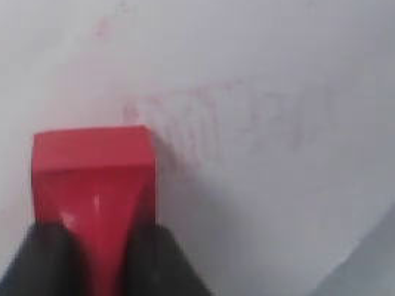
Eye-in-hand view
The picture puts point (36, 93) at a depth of 0.13 meters.
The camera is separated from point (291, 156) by 0.15 meters.
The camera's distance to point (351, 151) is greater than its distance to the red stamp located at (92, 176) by 0.04 meters.
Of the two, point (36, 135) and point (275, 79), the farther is point (275, 79).
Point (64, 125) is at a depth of 0.14 meters.
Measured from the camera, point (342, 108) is 0.15 meters away.
